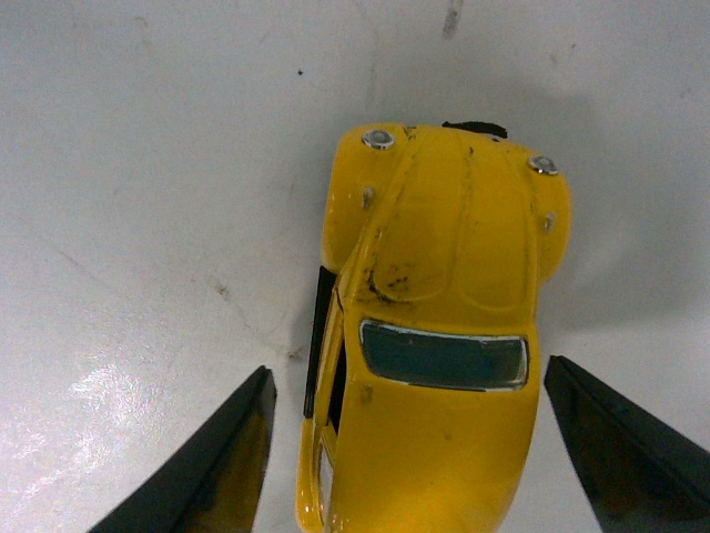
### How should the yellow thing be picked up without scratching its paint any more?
Grip its sides gently

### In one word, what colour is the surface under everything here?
White

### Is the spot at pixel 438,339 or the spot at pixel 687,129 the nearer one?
The spot at pixel 438,339.

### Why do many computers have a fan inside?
To keep the parts cool

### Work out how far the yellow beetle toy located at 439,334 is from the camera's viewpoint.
8.1 centimetres.

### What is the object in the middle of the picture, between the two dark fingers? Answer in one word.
Car

